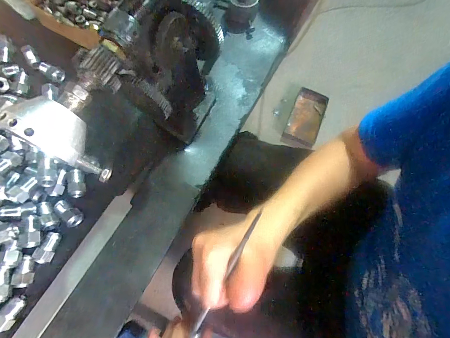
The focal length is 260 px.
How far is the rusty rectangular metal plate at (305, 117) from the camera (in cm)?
103.1
